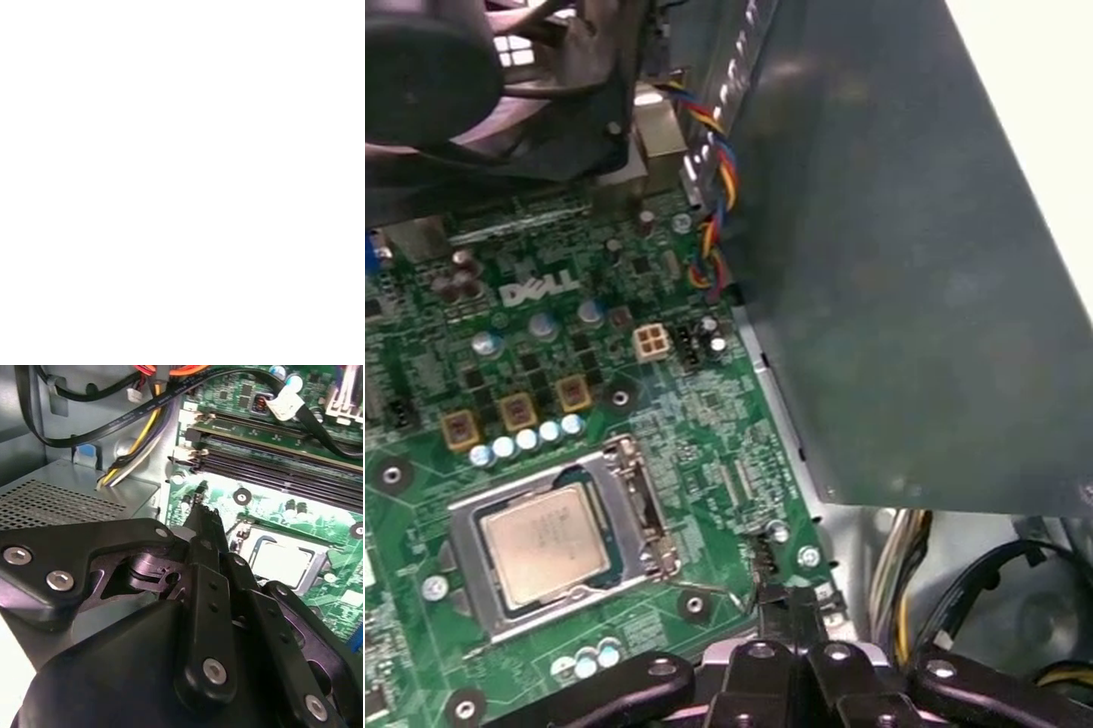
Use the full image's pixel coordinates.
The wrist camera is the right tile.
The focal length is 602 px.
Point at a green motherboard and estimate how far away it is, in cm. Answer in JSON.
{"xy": [405, 380], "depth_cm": 19.4}
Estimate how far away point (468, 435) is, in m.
0.191
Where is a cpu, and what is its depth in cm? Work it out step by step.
Pixel: (546, 543)
Opposite edges: (494, 564), (597, 527)
Size in the image = √((597 − 494)² + (564 − 527)²) = 109 px
Real size ≈ 3.3 cm
Depth = focal length × real size / size in the image = 602 × 3.3 / 109 = 18.2 cm
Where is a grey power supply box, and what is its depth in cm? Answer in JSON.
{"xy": [949, 244], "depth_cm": 11.5}
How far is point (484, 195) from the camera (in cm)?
16.5
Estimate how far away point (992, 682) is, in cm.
9.2
